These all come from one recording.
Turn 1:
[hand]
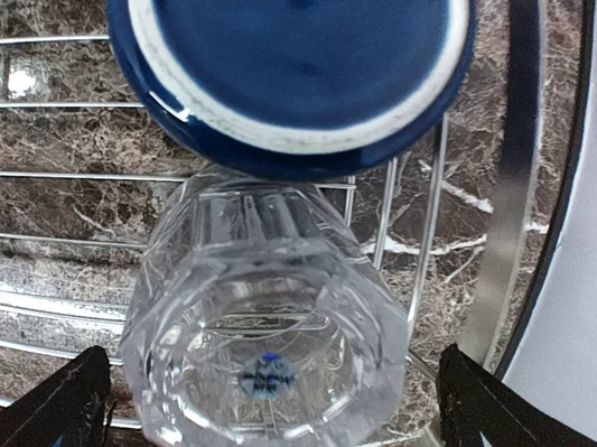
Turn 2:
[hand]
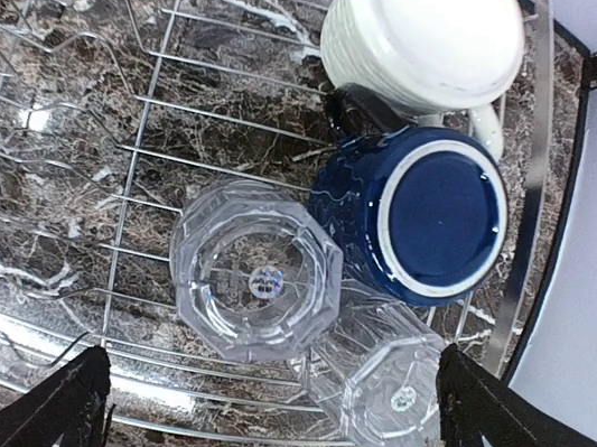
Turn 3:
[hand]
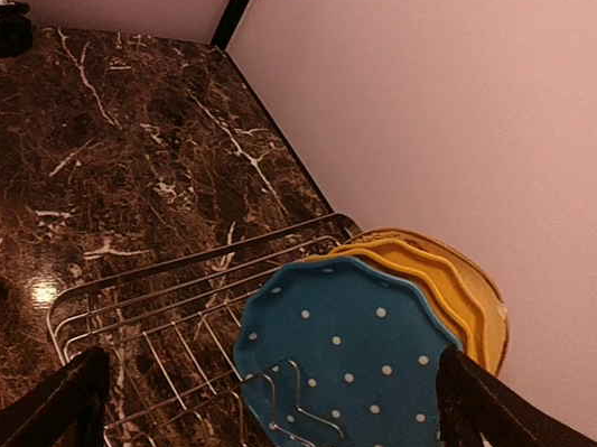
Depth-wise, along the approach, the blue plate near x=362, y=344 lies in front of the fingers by 0.123m.
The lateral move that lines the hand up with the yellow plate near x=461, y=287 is 0.145m to the right.
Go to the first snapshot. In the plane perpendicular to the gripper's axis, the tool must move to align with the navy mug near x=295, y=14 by 0.004m to the right and 0.087m up.
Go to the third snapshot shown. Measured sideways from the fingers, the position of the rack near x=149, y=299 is 0.122m to the left.
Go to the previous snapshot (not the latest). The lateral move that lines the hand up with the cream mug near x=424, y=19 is 0.068m to the right.
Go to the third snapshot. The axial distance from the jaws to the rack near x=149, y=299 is 0.205m.
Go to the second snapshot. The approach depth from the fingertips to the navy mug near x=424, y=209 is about 0.074m.
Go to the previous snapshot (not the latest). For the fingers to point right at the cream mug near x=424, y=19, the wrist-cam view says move up.
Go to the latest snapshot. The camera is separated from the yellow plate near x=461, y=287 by 0.265m.
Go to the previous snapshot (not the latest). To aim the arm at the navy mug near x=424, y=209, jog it 0.064m to the right and 0.010m up.
